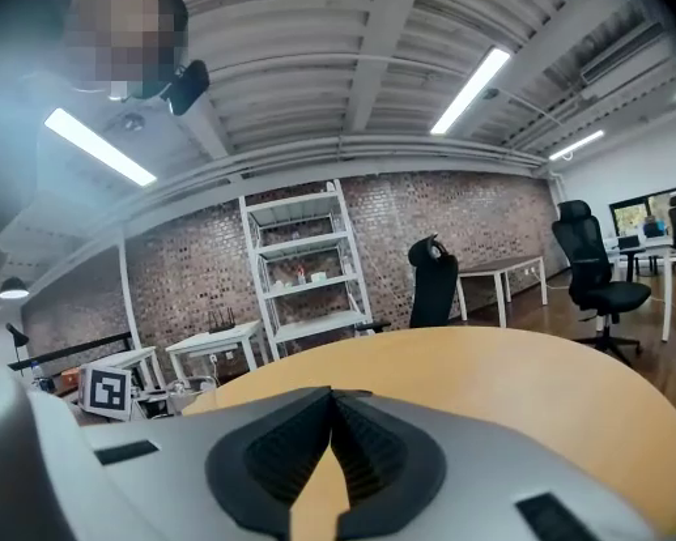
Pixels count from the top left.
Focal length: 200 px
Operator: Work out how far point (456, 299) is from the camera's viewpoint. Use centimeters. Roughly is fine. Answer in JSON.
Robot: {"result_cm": 264}
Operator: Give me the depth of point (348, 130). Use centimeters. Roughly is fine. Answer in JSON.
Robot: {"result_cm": 215}
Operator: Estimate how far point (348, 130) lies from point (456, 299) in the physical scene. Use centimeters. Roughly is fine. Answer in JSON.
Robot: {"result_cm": 270}
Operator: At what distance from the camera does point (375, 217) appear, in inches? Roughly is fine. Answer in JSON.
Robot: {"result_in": 100}
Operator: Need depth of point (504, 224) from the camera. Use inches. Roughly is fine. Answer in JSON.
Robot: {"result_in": 113}
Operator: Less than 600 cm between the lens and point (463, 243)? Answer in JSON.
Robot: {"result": true}
